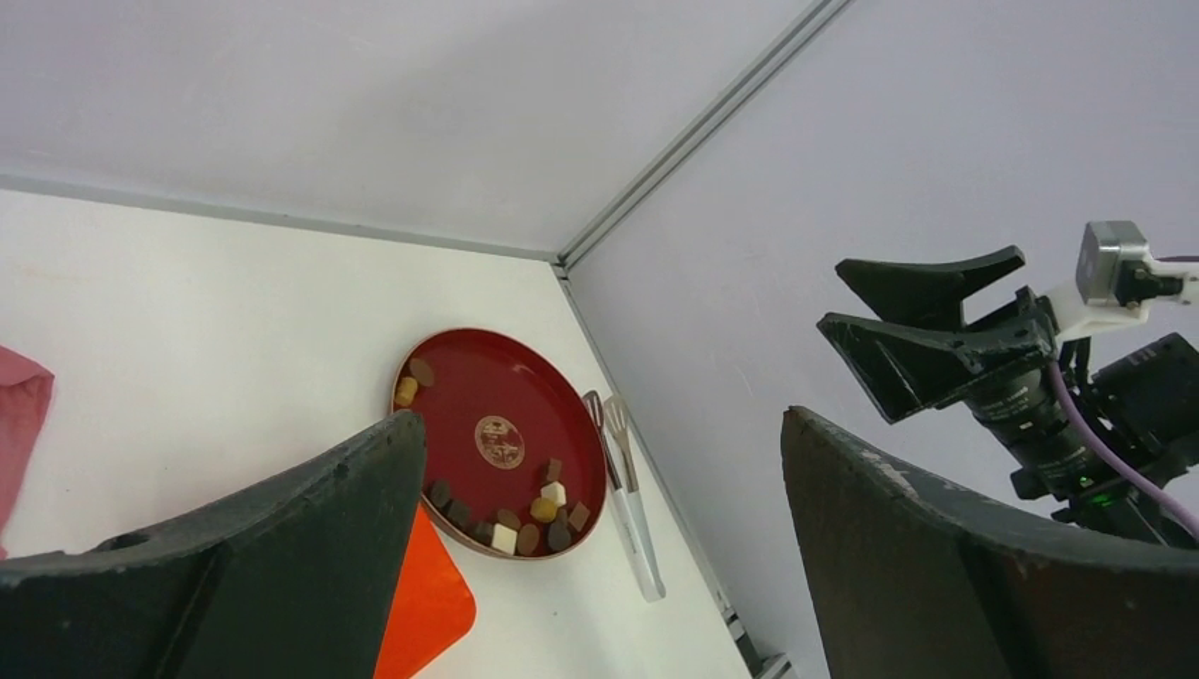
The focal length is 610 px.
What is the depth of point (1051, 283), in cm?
68.9
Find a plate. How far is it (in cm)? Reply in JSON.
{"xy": [467, 389], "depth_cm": 73.7}
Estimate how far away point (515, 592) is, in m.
0.63
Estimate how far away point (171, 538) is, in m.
0.07
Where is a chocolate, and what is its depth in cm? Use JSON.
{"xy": [545, 508], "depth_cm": 68.5}
